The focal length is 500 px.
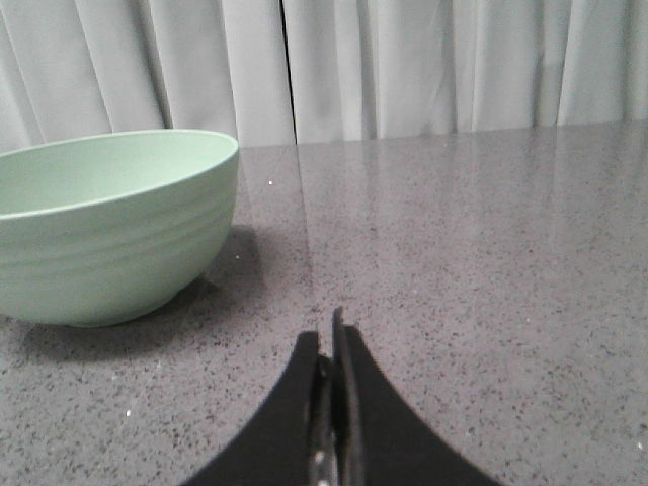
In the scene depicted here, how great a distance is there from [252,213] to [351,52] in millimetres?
330

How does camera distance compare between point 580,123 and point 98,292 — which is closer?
point 98,292

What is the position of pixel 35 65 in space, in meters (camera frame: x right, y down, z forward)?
(-0.415, -0.241, 0.732)

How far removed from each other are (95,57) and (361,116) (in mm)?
391

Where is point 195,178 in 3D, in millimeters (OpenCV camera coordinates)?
(-68, -28, 270)

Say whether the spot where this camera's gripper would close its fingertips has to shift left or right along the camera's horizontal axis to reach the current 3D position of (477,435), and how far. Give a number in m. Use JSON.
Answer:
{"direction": "right", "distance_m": 0.063}

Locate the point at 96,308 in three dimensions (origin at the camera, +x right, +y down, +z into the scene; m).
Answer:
(-0.122, 0.042, 0.273)

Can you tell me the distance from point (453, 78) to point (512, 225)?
1.203 ft

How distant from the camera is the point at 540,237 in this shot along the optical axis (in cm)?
38.2

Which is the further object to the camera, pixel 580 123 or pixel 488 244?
pixel 580 123

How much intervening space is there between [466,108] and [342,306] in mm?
507

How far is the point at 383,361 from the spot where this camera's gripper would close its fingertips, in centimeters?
15.2

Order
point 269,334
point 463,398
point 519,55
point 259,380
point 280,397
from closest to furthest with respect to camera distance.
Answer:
point 280,397, point 463,398, point 259,380, point 269,334, point 519,55

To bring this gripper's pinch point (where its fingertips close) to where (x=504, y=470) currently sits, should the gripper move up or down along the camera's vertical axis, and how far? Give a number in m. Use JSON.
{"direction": "down", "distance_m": 0.060}

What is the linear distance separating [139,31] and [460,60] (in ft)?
1.493

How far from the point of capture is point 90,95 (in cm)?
75.1

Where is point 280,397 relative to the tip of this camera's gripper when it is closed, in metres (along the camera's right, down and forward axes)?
(-0.010, -0.004, -0.033)

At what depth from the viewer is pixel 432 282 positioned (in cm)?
33.2

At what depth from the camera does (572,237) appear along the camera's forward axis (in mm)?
377

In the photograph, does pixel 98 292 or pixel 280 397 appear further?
pixel 98 292

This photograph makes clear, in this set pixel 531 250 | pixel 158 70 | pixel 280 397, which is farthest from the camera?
pixel 158 70

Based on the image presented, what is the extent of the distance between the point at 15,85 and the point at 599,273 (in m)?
0.802

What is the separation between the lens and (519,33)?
2.177ft

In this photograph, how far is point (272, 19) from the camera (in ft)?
2.251

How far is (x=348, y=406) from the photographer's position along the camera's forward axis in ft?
0.266

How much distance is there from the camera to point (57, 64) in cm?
73.3

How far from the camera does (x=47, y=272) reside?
0.247 m
